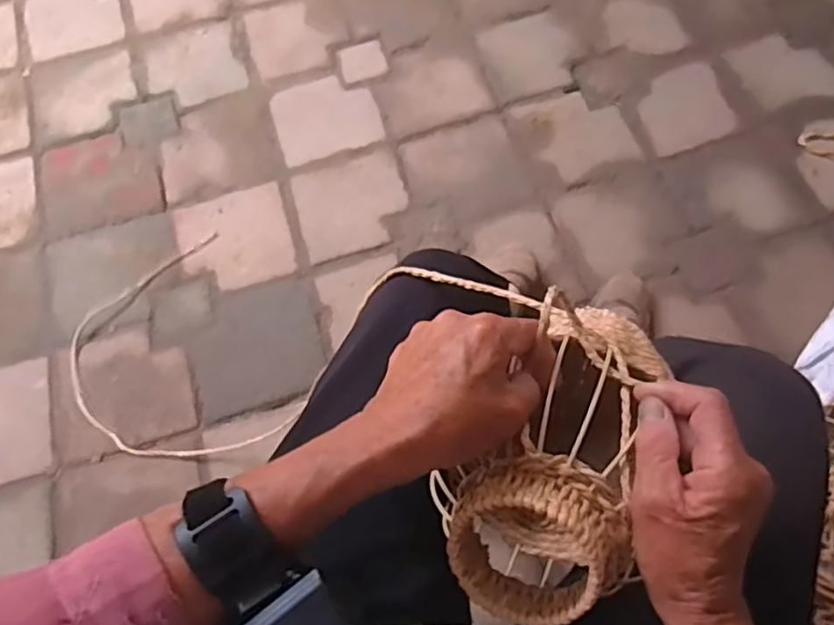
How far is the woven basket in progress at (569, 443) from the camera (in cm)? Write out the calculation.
Edges: (555, 291), (496, 624)
Real span: about 19.6 cm
Apparent span = sqrt((555 - 496)^2 + (624 - 291)^2) = 338 px
Focal length: about 660 px
Distance from the camera = focal length * real span / apparent span = 660 * 19.6 / 338 = 38.3 cm
